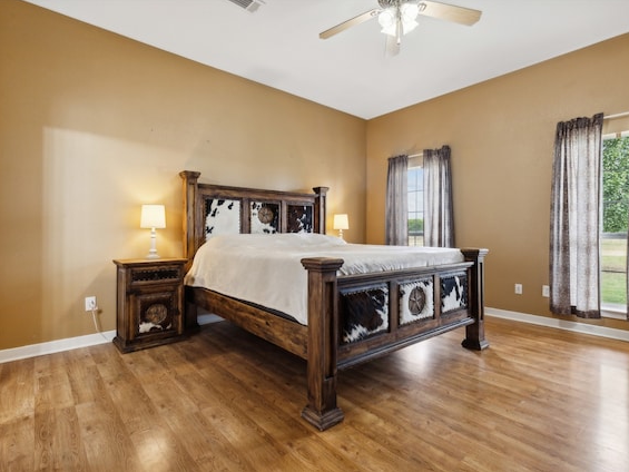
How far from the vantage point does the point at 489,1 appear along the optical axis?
274cm

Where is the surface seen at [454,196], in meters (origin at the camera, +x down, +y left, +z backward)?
(-0.52, -1.84, -4.46)

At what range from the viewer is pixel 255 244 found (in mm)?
3410

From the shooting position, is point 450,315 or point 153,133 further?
point 153,133

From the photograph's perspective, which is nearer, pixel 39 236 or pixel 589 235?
pixel 39 236

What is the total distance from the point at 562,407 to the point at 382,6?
2.93m

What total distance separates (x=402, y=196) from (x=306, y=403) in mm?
3671

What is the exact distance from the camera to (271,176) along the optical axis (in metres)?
4.31

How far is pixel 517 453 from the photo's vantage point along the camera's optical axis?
61.8 inches

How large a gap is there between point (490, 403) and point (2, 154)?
3892 millimetres

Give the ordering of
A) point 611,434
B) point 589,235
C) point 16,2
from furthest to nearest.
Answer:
point 589,235 → point 16,2 → point 611,434

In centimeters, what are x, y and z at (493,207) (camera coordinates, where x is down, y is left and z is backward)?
(-35, -217, -412)

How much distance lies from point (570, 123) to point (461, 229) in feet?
5.16

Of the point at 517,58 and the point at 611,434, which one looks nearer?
the point at 611,434

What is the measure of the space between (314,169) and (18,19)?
11.1 ft

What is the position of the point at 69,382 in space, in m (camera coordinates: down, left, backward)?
(1.00, 1.67, -2.19)

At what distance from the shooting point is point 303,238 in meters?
3.79

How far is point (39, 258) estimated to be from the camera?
2673 millimetres

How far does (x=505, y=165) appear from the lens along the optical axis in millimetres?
4020

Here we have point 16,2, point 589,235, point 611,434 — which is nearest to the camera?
point 611,434

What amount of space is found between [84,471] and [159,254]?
224 centimetres

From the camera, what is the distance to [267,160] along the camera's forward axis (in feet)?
14.0

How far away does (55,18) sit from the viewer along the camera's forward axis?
277 cm
